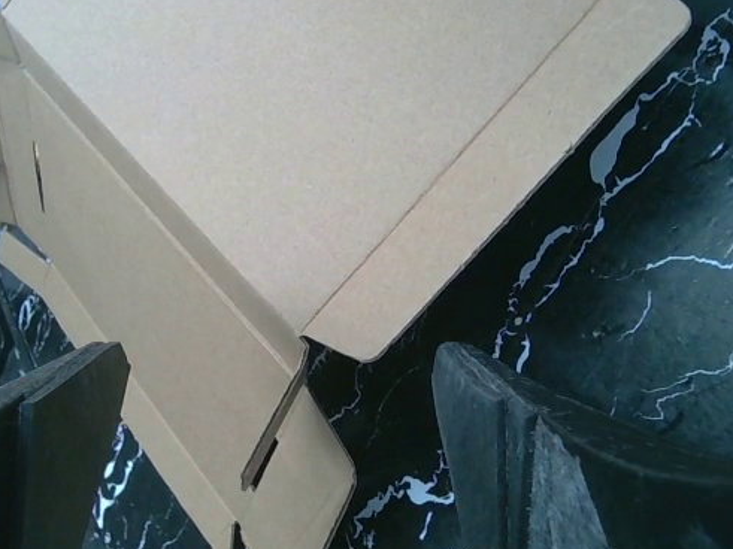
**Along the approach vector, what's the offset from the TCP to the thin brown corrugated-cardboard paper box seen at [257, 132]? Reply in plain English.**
The approach depth from the fingertips to the thin brown corrugated-cardboard paper box seen at [257, 132] is about 63 millimetres.

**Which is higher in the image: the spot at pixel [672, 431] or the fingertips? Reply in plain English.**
In the image, the fingertips appear higher than the spot at pixel [672, 431].

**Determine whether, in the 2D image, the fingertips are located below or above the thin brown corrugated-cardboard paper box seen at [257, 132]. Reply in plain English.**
In the 2D image, the fingertips are below the thin brown corrugated-cardboard paper box seen at [257, 132].

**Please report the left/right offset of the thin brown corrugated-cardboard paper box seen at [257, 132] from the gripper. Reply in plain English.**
Measured left/right from the fingertips, the thin brown corrugated-cardboard paper box seen at [257, 132] sits 5 millimetres to the left.

